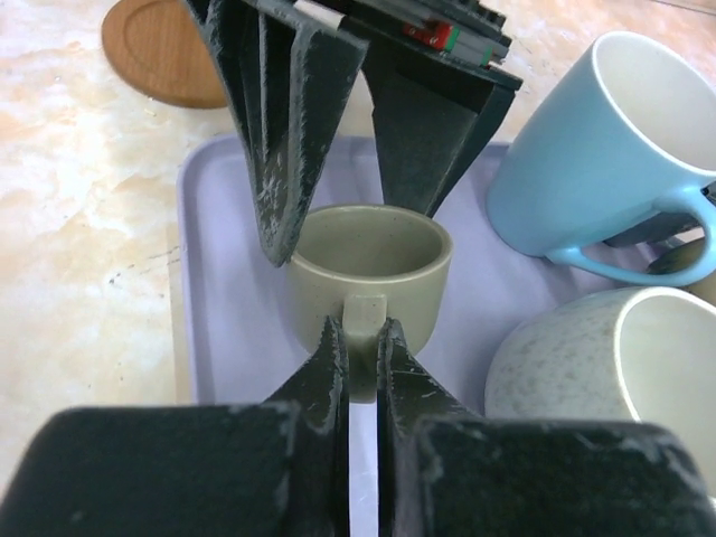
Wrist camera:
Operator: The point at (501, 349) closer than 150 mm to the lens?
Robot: no
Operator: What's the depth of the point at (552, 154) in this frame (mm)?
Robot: 204 mm
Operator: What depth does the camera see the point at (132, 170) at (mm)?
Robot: 214 mm
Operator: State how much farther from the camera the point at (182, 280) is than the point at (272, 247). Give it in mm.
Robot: 35 mm
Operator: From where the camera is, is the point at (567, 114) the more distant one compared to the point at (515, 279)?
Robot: no
